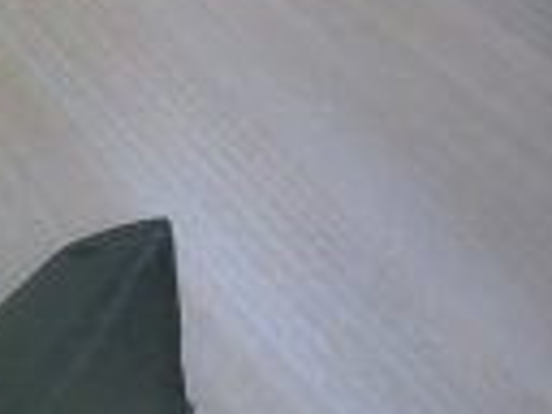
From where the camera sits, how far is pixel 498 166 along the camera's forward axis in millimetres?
167

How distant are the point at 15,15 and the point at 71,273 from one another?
0.118 metres

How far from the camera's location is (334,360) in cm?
15.1

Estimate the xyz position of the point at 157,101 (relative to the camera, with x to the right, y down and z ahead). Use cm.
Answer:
(-2.1, -2.0, 18.1)

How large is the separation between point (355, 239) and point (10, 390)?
0.097 meters

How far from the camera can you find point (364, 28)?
187 mm

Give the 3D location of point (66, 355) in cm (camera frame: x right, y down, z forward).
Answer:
(-1.6, 1.2, 7.6)

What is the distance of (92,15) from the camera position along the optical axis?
0.636 feet

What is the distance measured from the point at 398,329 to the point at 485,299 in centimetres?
1.6

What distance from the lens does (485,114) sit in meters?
0.174

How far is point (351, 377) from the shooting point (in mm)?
149

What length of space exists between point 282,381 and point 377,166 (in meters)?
0.044

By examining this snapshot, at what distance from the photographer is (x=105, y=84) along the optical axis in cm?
18.4

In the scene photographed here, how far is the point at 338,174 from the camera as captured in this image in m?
0.170

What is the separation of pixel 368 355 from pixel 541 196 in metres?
0.043

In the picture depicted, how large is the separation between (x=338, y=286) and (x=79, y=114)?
6.0 cm

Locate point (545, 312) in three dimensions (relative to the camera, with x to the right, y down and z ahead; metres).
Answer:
(0.045, 0.018, 0.152)

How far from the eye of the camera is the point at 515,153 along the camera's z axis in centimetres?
16.8
